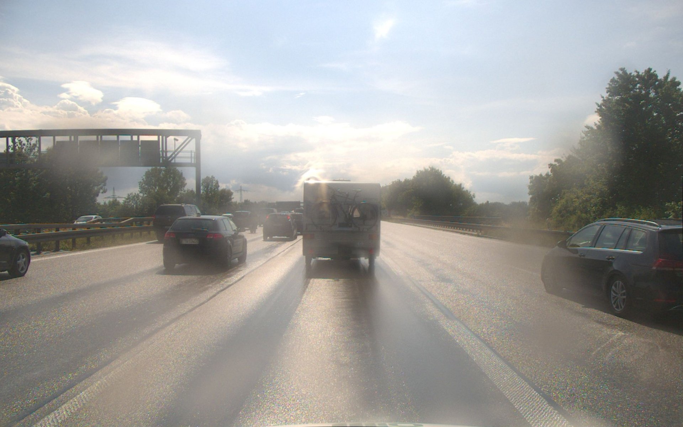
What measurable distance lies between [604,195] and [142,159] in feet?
118

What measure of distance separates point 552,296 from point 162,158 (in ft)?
137

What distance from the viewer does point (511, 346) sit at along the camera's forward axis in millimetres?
6505

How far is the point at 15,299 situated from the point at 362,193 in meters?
8.67

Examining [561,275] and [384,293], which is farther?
[384,293]

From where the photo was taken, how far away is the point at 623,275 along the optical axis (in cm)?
857

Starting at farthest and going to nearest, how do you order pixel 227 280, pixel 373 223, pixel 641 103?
1. pixel 641 103
2. pixel 373 223
3. pixel 227 280

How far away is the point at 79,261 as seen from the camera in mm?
17461

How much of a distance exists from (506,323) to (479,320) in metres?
0.37

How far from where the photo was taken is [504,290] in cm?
1134

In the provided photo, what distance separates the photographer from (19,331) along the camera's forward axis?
282 inches

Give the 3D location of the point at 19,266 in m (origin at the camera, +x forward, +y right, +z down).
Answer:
(13.07, -7.46, 1.23)

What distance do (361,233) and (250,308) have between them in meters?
6.70

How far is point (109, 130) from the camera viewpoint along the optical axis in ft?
156

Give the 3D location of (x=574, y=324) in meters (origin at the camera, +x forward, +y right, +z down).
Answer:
(8.02, 3.17, 1.52)

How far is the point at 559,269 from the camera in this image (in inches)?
433

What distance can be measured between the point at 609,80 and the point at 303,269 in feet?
76.1

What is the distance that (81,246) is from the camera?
76.6 ft

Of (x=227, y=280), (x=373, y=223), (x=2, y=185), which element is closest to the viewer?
(x=227, y=280)

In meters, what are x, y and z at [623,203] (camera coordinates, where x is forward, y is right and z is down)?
(28.56, 13.76, -0.34)

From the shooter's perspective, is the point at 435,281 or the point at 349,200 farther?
the point at 349,200

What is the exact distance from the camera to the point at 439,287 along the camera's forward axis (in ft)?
39.1

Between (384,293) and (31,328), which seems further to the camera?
(384,293)
